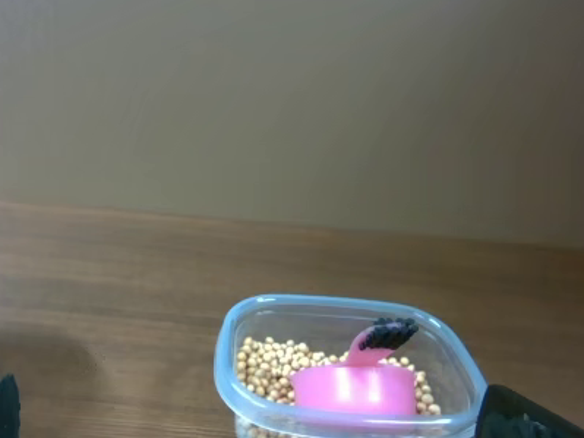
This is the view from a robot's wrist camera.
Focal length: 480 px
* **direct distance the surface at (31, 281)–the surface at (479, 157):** 54.7 cm
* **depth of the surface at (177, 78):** 55.7 cm
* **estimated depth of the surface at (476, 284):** 55.8 cm
